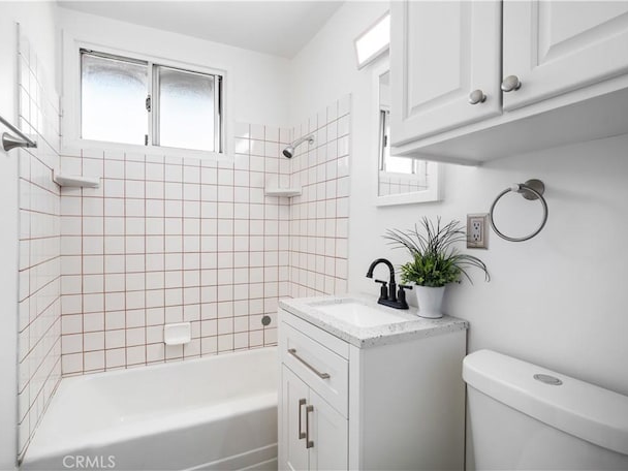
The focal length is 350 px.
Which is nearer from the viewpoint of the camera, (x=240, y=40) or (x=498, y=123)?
(x=498, y=123)

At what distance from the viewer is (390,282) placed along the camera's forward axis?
1443 millimetres

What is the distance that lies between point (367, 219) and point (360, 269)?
259 mm

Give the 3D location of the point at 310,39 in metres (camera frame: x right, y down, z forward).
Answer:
(-0.02, -1.29, 2.27)

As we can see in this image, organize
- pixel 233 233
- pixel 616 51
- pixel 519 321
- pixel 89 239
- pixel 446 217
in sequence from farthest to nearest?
pixel 233 233 > pixel 89 239 > pixel 446 217 > pixel 519 321 > pixel 616 51

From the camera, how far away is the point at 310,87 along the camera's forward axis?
7.49 ft

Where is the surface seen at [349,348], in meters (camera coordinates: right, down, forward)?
(0.11, 0.34, 1.05)

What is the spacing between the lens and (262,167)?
98.2 inches

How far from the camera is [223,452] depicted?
1.64m

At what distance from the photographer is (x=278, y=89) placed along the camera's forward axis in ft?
8.38

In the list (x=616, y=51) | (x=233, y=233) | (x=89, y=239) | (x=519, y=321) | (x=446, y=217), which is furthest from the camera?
(x=233, y=233)

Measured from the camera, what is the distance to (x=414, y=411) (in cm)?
109

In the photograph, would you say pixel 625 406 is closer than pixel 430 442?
Yes

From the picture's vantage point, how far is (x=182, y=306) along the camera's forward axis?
227cm

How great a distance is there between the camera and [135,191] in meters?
2.13

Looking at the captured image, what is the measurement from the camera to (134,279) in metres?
2.15

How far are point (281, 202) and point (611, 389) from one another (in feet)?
6.73

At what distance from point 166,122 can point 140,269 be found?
39.1 inches

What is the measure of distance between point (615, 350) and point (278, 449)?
4.53 ft

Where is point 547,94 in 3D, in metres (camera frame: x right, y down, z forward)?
(0.44, -0.27, 0.66)

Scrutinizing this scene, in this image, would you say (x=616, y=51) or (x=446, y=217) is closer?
(x=616, y=51)

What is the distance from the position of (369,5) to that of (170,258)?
184 cm

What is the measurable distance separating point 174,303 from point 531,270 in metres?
2.01
